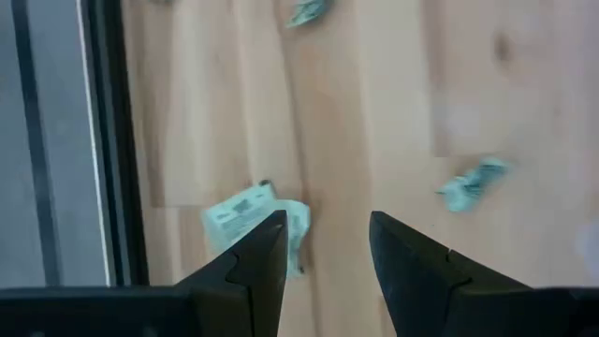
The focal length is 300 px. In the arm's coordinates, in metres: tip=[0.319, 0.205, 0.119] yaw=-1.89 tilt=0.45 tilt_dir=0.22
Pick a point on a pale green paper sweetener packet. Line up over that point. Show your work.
Pale green paper sweetener packet: at (245, 214)
Going straight down, the gripper lands at: (354, 203)
Offset right in the image ≈ -0.081 m
Offset up in the image ≈ -0.010 m
Image right, in the arm's axes = (cos(yaw), sin(yaw)) = (cos(-1.89), sin(-1.89)) = (-0.314, -0.949)
Image up, in the arm's axes = (-sin(yaw), cos(yaw)) = (0.949, -0.314)
Move = offset right * image right + offset up * image up = -0.081 * (-0.314, -0.949) + (-0.010) * (0.949, -0.314) = (0.016, 0.080) m
Target = tip + move = (0.319, 0.205) + (0.016, 0.080) = (0.335, 0.285) m
Length of the move = sqrt(0.016^2 + 0.080^2) = 0.082 m
Lined up before the move (within 0.02 m)? 0.082 >= 0.02, so no
